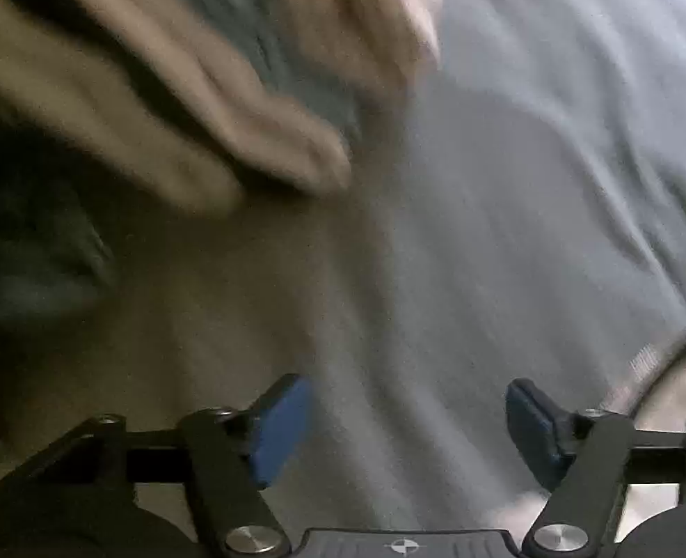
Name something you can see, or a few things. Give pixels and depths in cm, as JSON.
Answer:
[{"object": "grey bedsheet", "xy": [579, 121], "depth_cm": 33.1}]

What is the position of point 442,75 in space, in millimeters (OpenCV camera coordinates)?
(67, -142, 341)

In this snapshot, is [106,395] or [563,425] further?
[106,395]

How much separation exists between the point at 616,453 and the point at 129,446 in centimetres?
9.6

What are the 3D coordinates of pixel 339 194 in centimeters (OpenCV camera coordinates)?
(-0.2, -4.8, 29.7)

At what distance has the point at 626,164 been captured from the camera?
317 millimetres

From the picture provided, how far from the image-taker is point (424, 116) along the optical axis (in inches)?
12.73

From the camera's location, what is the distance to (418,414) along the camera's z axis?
0.249 meters

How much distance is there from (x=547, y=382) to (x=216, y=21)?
0.247 m

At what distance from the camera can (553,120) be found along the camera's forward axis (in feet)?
1.080

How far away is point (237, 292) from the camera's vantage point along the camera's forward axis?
27.1 cm

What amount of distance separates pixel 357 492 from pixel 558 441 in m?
0.156

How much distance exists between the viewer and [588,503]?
2.75 inches

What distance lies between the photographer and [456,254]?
0.933 feet

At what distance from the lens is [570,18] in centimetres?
38.5

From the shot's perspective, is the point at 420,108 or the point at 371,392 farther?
the point at 420,108

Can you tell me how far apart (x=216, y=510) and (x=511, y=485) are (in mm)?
201
